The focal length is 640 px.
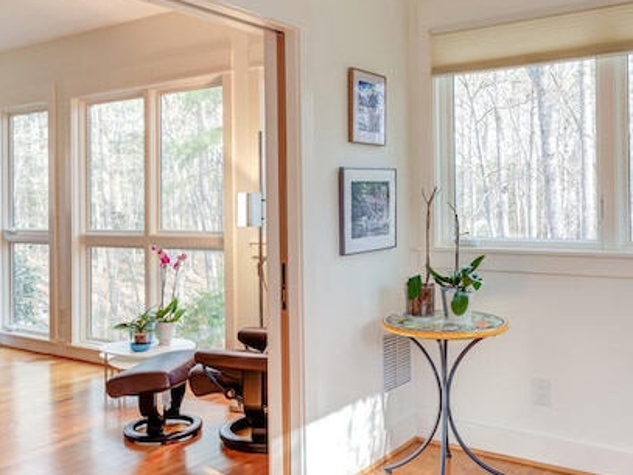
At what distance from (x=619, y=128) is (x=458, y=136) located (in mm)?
852

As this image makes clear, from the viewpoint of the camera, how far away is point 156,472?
10.7 feet

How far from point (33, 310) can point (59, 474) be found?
3.19 meters

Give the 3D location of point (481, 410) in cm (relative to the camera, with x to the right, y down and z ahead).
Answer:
(88, 91, 337)

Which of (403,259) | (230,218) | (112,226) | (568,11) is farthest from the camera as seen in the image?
(112,226)

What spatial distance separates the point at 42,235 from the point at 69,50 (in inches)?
65.6

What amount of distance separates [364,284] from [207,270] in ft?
6.10

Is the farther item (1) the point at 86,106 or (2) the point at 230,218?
(1) the point at 86,106

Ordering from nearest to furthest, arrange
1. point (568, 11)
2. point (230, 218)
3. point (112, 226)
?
1. point (568, 11)
2. point (230, 218)
3. point (112, 226)

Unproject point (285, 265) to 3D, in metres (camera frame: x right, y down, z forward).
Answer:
(-0.13, 0.12, 2.83)

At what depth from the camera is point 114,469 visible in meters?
3.32

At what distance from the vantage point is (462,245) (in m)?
3.41

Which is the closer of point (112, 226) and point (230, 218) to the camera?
point (230, 218)

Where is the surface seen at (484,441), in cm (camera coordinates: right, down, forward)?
(88, 106, 334)

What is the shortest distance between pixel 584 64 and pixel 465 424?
77.3 inches

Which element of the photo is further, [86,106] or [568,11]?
[86,106]

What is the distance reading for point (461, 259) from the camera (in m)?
3.40

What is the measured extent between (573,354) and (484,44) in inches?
64.3

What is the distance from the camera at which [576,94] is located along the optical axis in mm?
3062

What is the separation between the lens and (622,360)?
292 centimetres

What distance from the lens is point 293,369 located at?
9.31 feet

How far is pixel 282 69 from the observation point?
2.78 m

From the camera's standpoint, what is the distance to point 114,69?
5.12 metres
